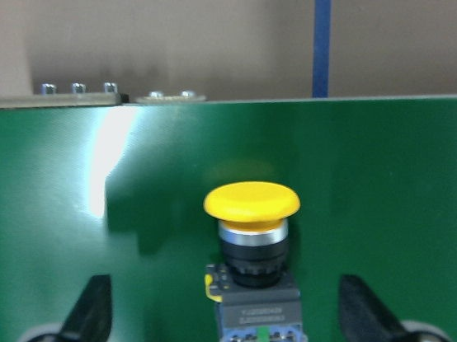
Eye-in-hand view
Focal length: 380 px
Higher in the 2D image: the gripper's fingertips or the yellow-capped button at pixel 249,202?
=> the yellow-capped button at pixel 249,202
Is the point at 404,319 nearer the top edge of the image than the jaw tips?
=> nope
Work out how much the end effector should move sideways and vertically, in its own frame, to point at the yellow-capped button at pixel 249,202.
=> right 9 mm, up 33 mm
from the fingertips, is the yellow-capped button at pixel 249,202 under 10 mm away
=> nope
